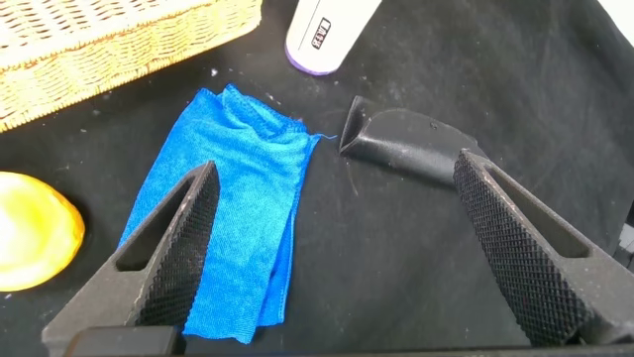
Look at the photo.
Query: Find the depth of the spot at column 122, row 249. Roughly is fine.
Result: roughly 0.08 m
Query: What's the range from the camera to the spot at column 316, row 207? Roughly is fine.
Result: roughly 0.29 m
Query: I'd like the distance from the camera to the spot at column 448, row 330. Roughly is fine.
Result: roughly 0.30 m
